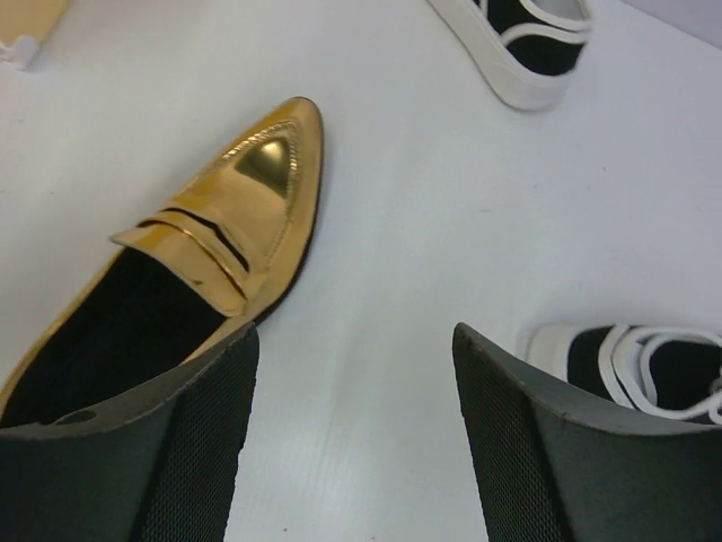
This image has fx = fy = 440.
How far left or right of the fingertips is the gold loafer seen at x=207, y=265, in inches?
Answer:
Left: 3.2 inches.
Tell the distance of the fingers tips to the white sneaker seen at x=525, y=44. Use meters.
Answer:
0.350 meters.
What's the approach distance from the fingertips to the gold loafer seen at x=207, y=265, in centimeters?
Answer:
7.9 centimeters.
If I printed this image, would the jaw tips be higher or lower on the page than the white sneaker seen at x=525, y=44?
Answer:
Lower.
